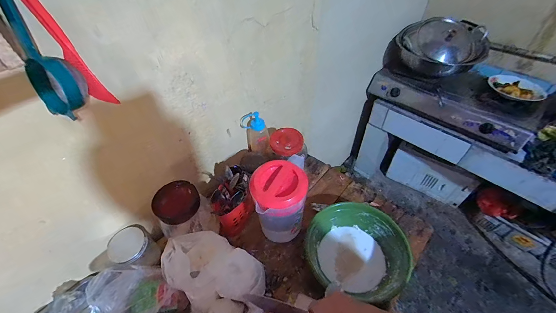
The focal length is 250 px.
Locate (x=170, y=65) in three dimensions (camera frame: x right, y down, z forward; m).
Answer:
(-0.226, -0.190, 0.519)

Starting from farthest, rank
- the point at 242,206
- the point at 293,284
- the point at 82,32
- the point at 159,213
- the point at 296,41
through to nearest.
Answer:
1. the point at 296,41
2. the point at 242,206
3. the point at 293,284
4. the point at 159,213
5. the point at 82,32

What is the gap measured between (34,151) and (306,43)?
0.746m

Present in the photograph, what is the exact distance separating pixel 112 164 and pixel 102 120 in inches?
4.37

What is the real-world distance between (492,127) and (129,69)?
1419 millimetres

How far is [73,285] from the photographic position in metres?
0.616

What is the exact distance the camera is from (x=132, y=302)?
53.1cm

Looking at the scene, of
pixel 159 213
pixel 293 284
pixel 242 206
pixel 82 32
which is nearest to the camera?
pixel 82 32

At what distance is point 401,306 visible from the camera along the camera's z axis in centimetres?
126.3

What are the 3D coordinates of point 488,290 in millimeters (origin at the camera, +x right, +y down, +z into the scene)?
(1150, 729, 1349)

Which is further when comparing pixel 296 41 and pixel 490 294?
pixel 490 294

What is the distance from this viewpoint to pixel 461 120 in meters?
1.183

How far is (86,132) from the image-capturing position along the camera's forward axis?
1.526 feet

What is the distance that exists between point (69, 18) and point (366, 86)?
53.45 inches

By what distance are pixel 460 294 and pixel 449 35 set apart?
134.9 cm

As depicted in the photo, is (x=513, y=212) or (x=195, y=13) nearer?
(x=195, y=13)

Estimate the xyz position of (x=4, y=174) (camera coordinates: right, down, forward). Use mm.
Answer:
(-452, 30, 407)

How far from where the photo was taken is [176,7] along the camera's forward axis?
1.545ft

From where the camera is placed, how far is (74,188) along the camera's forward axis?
1.654 ft

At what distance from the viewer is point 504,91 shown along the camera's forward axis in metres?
1.159

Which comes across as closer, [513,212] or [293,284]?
[293,284]

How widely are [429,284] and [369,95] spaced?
110.5cm

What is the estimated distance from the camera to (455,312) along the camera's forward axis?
127.9 cm
